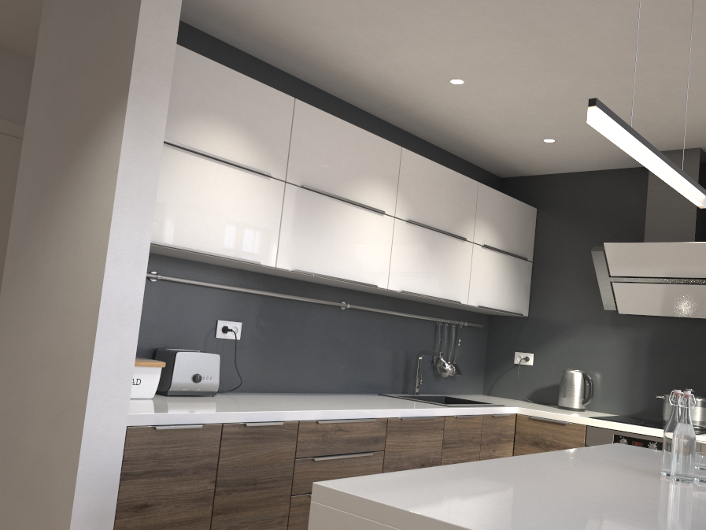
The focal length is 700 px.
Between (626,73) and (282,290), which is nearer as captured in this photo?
(626,73)

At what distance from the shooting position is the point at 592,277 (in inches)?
187

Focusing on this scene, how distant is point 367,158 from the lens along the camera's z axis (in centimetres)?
364

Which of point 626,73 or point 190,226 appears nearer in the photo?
point 190,226

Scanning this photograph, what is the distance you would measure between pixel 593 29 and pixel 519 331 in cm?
266

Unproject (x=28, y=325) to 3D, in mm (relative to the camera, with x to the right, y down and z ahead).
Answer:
(-1168, 219, 2536)

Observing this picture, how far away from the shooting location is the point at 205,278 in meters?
3.27

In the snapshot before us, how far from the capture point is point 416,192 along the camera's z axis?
13.0ft

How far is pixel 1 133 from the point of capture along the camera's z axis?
147 inches

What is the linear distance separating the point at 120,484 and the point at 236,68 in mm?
2012

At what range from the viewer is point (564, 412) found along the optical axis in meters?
4.29

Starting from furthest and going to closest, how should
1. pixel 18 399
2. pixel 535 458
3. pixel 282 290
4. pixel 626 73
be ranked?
pixel 282 290 > pixel 626 73 > pixel 18 399 > pixel 535 458

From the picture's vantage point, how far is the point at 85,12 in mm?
2592

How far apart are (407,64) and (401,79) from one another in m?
0.20

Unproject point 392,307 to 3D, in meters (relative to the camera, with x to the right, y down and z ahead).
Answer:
(0.25, 0.26, 4.33)

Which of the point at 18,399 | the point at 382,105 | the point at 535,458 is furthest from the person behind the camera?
the point at 382,105

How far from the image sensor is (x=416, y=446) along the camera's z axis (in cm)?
352

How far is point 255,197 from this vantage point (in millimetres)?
3077

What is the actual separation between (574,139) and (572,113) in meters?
0.48

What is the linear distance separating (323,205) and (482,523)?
226cm

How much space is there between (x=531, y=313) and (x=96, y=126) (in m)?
3.47

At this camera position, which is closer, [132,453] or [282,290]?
[132,453]

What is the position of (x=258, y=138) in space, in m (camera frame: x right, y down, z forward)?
(-0.41, -0.56, 3.09)
